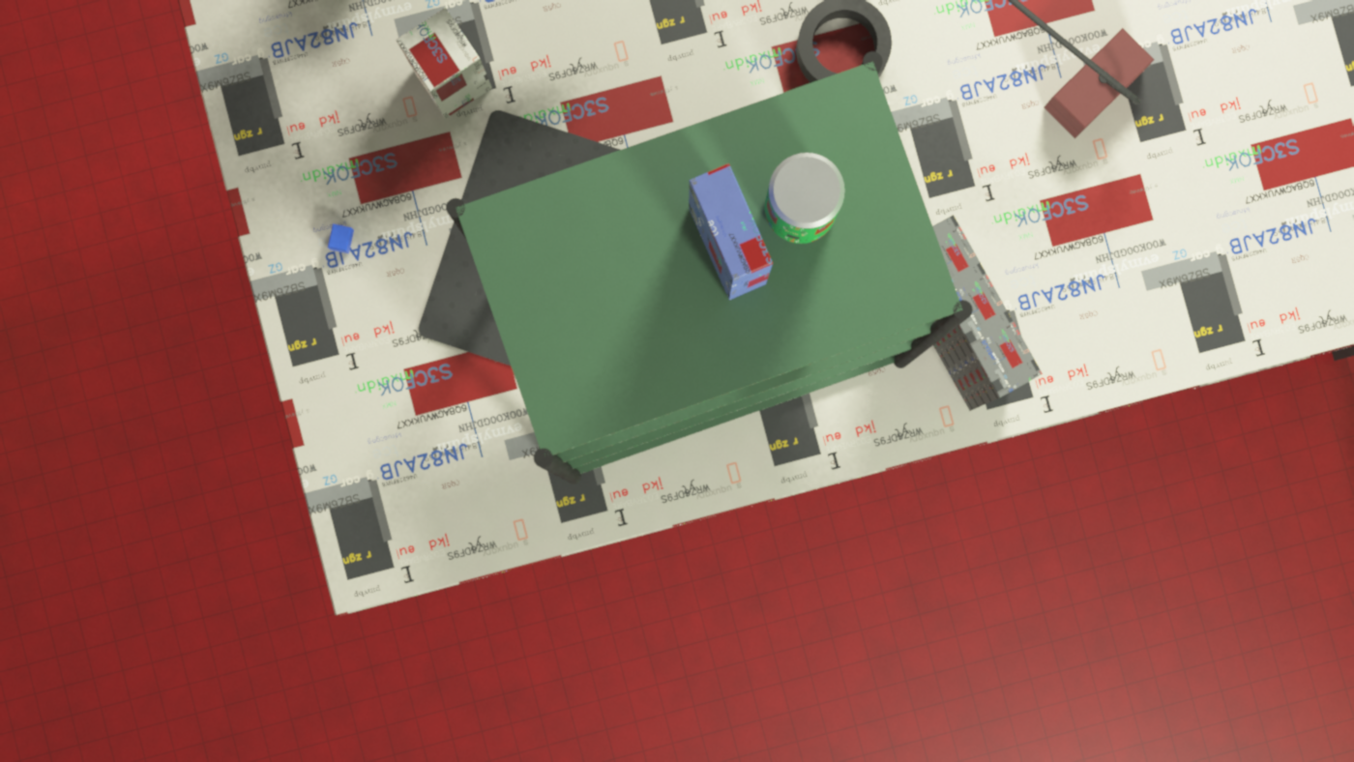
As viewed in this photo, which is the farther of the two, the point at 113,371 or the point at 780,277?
the point at 113,371

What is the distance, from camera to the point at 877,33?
9.769ft

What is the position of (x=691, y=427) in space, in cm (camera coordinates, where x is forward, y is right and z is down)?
(298.3, 1.7, 5.5)

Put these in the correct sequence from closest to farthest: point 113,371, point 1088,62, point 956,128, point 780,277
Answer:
point 780,277 < point 1088,62 < point 956,128 < point 113,371

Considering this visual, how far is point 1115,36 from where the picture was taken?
116.08 inches

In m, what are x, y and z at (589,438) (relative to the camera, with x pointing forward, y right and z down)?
(2.331, -0.080, 0.052)

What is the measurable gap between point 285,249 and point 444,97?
0.914 ft

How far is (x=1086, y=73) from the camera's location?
294.5cm

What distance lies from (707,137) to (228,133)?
87.5 centimetres

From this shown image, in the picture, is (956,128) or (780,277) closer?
(780,277)

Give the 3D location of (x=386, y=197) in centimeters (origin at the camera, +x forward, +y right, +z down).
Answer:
(301.5, -34.2, -21.6)

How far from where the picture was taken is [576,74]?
119.04 inches

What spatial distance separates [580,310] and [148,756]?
1689 mm

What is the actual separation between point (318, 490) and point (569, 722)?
888mm

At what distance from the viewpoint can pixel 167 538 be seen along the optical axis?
12.381 ft

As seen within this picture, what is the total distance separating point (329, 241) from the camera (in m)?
2.98

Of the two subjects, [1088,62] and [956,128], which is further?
[956,128]

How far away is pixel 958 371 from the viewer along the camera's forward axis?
291.0 centimetres

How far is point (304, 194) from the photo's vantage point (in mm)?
3015

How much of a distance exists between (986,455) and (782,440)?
33.54 inches

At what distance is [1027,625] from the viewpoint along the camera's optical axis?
3.76 m

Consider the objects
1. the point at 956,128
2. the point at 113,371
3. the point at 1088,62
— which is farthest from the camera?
the point at 113,371

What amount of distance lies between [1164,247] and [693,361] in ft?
2.91
